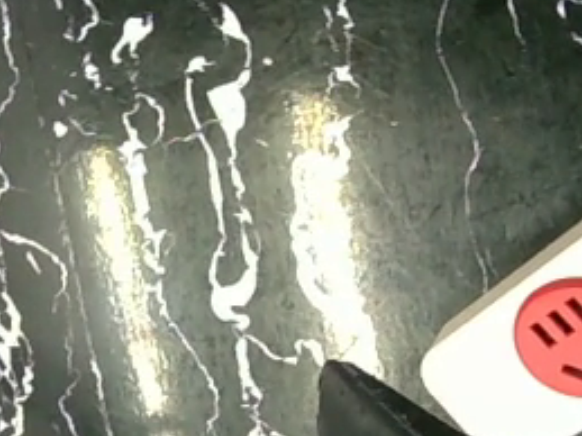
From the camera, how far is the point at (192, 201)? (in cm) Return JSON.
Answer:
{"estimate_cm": 34.5}
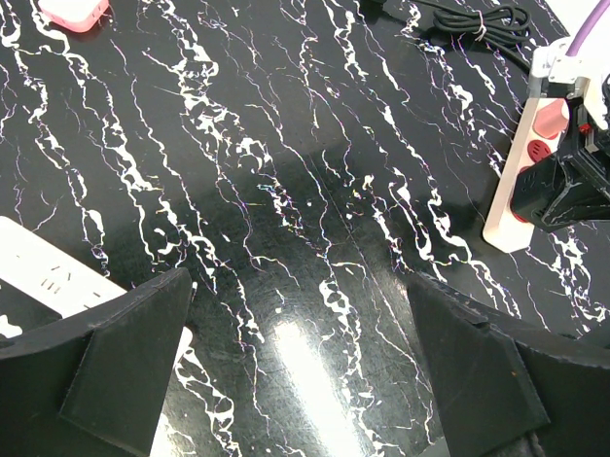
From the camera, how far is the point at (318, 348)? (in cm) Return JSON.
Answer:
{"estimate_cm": 39.5}
